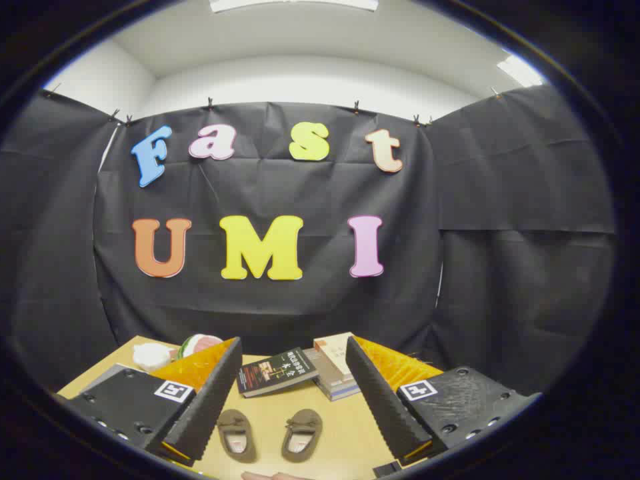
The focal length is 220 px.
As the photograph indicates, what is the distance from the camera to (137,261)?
0.757m

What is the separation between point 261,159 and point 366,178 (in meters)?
0.504

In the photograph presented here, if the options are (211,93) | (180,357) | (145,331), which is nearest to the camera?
(180,357)

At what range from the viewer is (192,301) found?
80.6cm

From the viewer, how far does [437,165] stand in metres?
0.968

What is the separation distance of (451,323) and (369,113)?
1.340m

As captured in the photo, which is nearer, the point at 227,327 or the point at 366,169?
the point at 227,327

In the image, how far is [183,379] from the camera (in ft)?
0.230

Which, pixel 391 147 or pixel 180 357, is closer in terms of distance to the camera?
pixel 180 357

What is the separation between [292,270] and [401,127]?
1.054m

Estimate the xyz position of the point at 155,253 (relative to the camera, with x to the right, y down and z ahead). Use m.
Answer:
(-0.761, 0.070, 0.786)

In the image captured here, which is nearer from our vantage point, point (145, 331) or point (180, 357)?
point (180, 357)

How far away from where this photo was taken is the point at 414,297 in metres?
0.977

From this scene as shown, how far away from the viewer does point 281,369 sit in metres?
0.562

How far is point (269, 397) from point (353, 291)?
2.028ft

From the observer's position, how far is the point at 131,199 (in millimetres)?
752

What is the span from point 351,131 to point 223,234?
856 mm

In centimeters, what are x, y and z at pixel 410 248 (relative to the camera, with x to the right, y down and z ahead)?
(44.2, 4.4, 98.5)

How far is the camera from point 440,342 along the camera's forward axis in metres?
0.892

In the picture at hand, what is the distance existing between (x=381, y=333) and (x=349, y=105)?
1378 millimetres

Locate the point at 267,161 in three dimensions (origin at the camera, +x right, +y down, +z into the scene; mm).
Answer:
(-235, -416, 901)

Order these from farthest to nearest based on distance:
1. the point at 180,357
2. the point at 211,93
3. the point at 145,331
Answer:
1. the point at 211,93
2. the point at 145,331
3. the point at 180,357

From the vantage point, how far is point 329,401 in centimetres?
47.8
